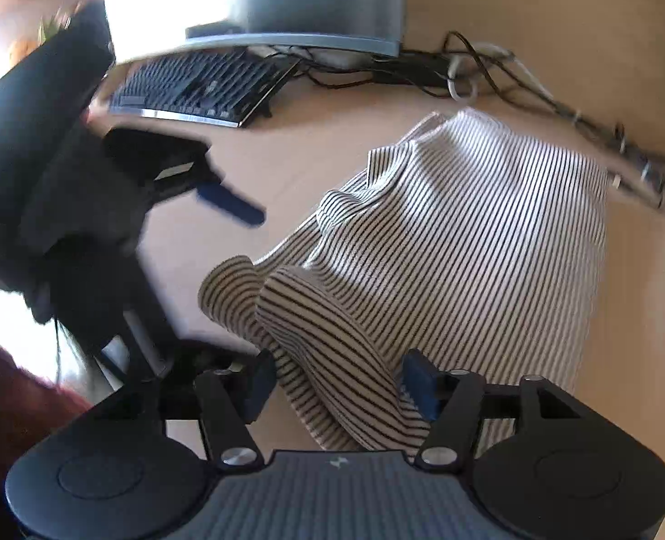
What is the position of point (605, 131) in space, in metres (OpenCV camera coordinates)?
(0.340, -0.177, 0.306)

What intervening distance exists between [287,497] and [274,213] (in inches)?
10.33

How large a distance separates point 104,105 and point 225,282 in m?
0.795

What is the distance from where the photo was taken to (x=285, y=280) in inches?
5.22

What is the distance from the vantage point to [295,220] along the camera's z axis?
0.283m

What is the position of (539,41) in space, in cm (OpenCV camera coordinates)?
(24.9, -28.1, 29.4)

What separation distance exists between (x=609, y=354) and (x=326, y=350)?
7.88 inches

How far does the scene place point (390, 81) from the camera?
413 mm

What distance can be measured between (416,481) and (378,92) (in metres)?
0.459

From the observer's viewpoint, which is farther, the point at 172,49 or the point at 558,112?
the point at 172,49

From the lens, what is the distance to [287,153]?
1.137ft

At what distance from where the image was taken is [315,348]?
128mm

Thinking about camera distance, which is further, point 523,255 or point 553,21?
point 553,21

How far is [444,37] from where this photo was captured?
1.199 feet

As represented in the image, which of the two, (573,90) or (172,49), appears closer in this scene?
(573,90)

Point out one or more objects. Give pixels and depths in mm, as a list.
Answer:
- black-and-white striped knit garment (462, 241): 185 mm

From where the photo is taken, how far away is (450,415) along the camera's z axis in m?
0.071

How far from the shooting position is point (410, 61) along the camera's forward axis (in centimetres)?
38.7
